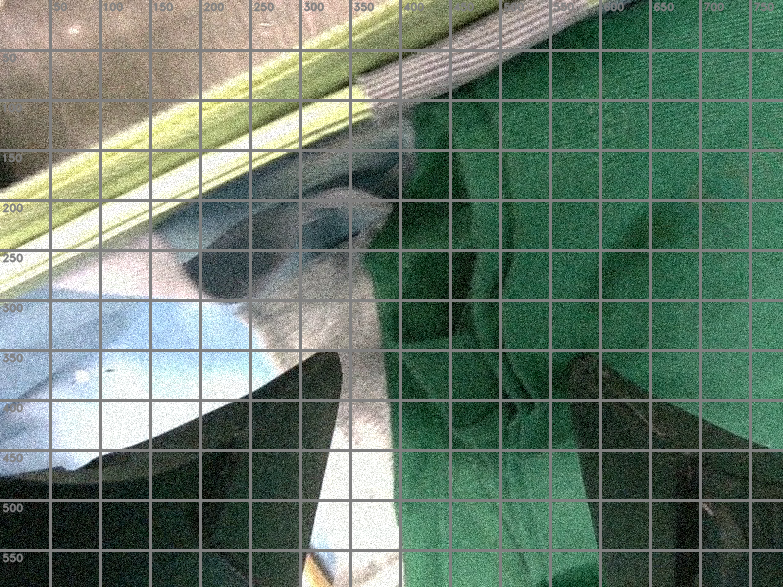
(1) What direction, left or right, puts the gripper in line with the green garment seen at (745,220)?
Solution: Right.
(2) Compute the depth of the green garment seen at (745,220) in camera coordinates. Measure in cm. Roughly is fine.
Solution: Approximately 12 cm.
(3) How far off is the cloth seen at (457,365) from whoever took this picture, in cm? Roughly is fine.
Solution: Approximately 13 cm.
